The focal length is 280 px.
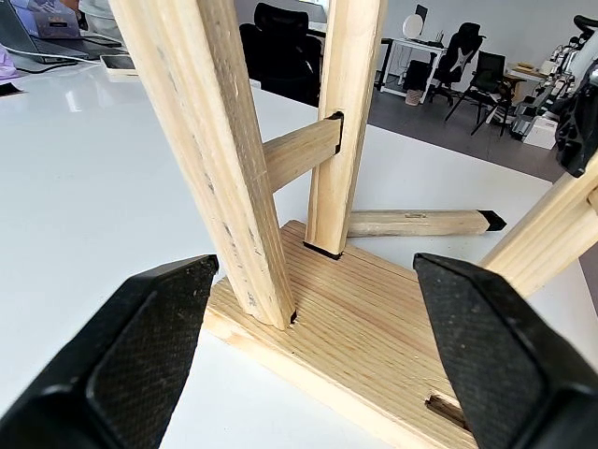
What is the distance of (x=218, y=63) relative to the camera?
0.090 m

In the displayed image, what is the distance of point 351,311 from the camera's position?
22.1 cm

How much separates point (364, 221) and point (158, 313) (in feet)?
0.891

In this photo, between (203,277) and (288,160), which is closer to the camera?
(203,277)

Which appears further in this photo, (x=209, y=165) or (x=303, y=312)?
(x=303, y=312)

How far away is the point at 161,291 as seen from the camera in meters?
0.066

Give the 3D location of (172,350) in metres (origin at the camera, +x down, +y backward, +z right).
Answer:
(0.027, -0.070, -0.033)

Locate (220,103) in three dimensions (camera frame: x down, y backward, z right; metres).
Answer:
(-0.047, -0.096, -0.029)

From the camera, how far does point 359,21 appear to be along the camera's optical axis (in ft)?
0.526

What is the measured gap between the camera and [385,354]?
196 mm

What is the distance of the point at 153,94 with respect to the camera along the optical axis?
103mm

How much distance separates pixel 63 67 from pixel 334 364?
0.949 m

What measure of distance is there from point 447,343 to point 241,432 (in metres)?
0.149

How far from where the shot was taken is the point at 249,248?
0.145 m

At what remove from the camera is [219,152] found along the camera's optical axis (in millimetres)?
110

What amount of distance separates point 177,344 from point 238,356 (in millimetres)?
145

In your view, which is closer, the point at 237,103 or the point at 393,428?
the point at 237,103
